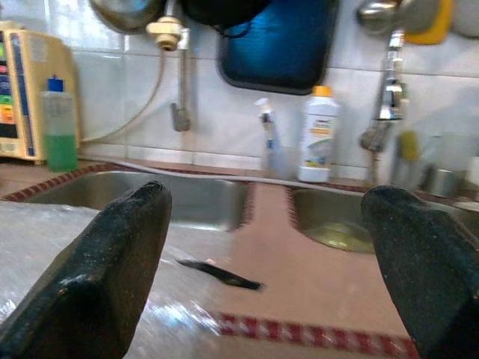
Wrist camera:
What is the longest measurement of the green liquid bottle near 58,119? (Unit: mm)
Answer: 196
